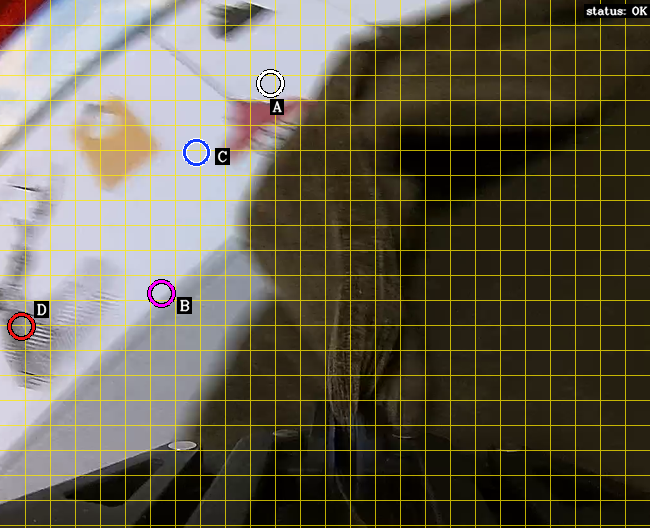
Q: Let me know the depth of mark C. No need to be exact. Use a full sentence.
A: From the viewpoint of this photo, mark C is 36cm away.
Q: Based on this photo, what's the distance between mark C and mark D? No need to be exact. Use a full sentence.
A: The distance separating mark C and mark D is roughly 20cm.
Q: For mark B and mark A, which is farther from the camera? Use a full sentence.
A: From the camera's viewpoint, the farther of mark B and mark A is mark A.
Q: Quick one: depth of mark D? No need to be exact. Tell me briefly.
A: Mark D is at a depth of 33cm.
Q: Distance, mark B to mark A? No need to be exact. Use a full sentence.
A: A straight line from mark B to mark A would be 19cm long.
